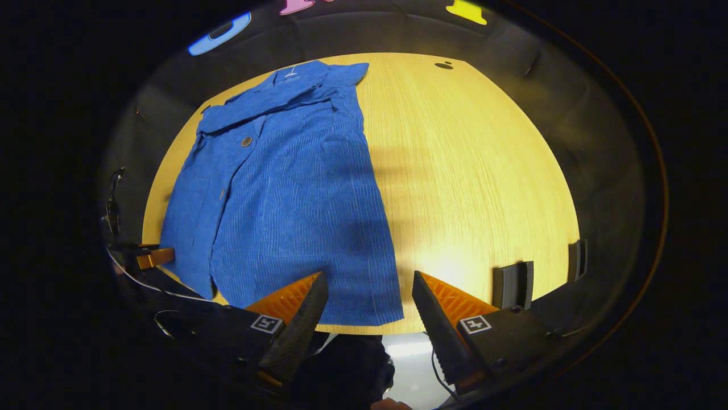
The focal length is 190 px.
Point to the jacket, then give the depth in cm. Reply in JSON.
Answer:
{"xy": [284, 188], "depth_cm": 20.5}

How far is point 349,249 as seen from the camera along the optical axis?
178 millimetres

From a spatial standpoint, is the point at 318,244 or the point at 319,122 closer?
the point at 318,244

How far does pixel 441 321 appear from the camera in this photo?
0.259ft

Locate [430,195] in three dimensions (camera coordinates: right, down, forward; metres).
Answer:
(0.073, -0.019, 0.199)

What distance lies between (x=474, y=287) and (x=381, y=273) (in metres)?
0.110

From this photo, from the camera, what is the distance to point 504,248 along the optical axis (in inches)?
6.64

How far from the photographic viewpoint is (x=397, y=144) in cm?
22.5

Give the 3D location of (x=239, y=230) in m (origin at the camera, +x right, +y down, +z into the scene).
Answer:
(-0.152, 0.028, 0.178)

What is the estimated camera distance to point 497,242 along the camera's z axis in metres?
0.172

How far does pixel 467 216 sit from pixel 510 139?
20.0 cm

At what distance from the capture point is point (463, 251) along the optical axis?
17.4 cm

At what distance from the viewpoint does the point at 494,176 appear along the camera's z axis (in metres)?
0.198

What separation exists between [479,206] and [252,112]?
41.6cm

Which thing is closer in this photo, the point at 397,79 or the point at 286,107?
the point at 286,107

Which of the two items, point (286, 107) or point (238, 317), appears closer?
point (238, 317)

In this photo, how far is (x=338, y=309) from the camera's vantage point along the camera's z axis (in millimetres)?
157

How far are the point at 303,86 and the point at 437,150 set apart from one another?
0.998ft
